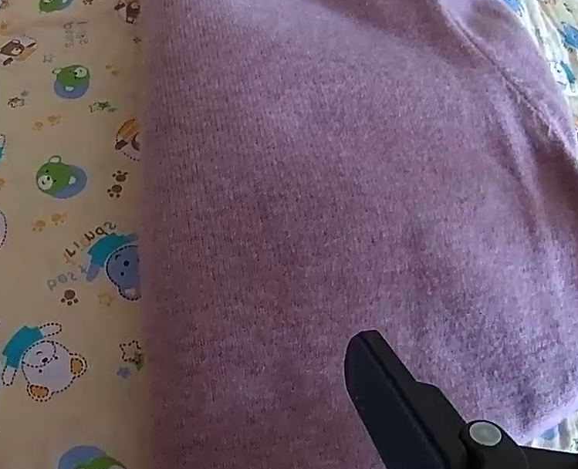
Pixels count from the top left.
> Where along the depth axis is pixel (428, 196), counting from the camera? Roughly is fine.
19 cm.
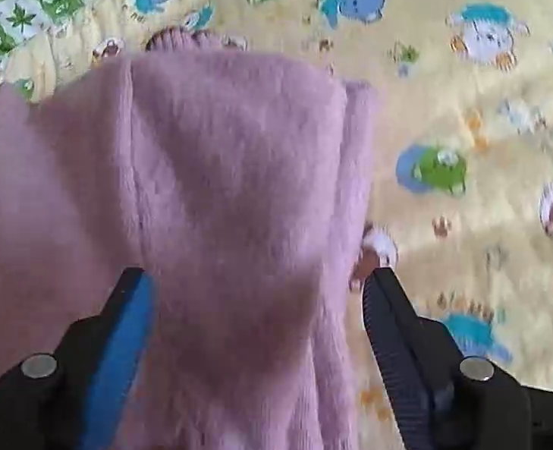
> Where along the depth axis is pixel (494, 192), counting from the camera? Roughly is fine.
18 cm.
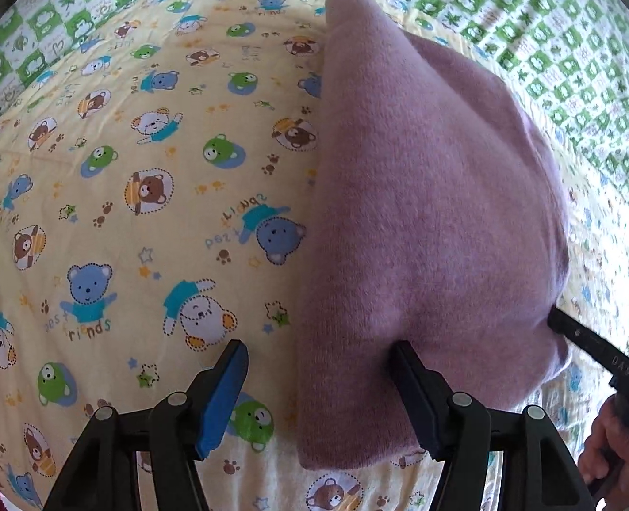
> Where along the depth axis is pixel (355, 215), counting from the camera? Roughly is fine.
10 cm.
